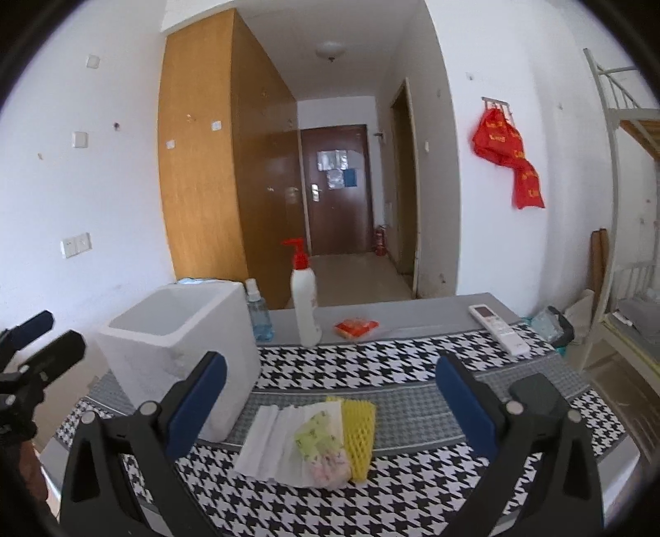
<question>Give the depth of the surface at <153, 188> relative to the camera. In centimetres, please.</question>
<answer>127.3 cm.</answer>
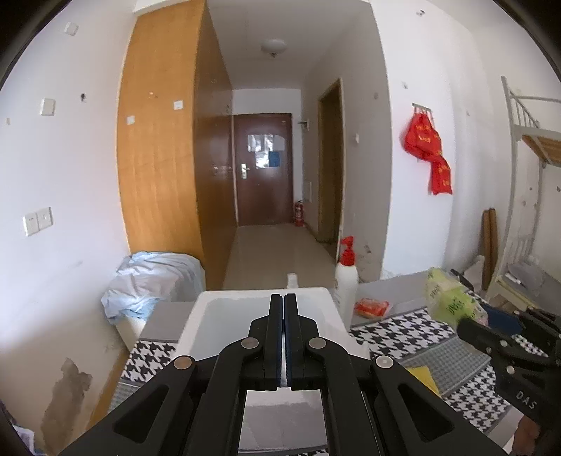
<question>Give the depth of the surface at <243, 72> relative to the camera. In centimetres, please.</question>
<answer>235.2 cm.</answer>
